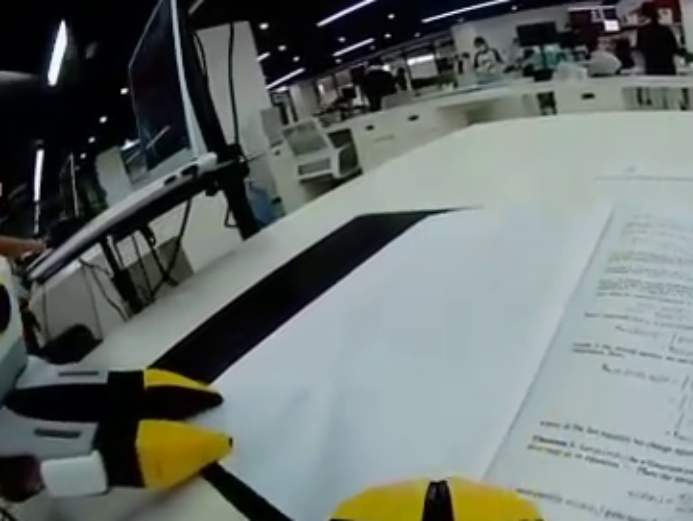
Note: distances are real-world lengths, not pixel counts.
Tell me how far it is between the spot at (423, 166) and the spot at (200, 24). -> 4.759 metres
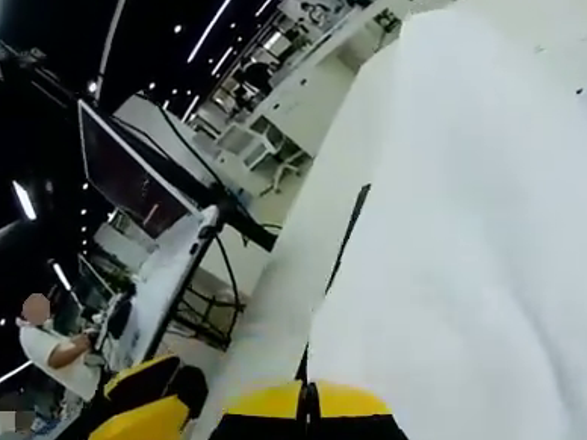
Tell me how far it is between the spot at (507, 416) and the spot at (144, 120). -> 5.090 metres
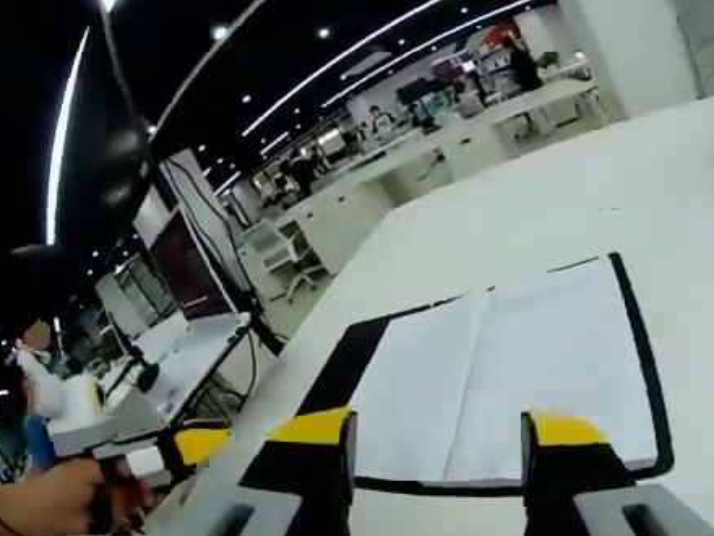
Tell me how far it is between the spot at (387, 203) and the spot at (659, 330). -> 2.933 metres
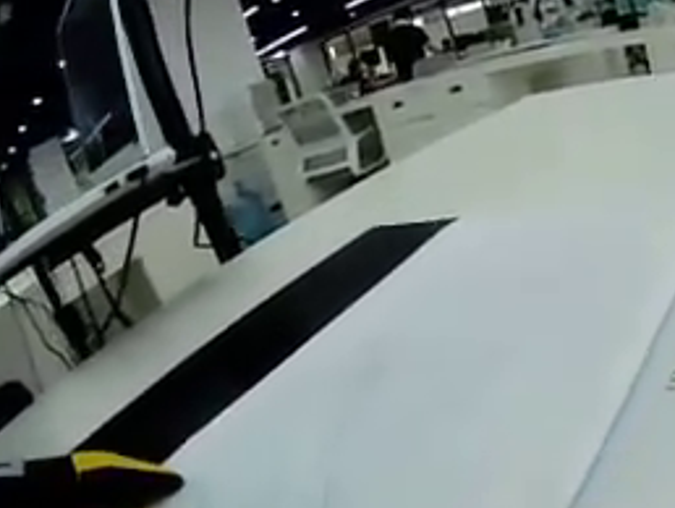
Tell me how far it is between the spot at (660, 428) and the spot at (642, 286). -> 0.090 metres
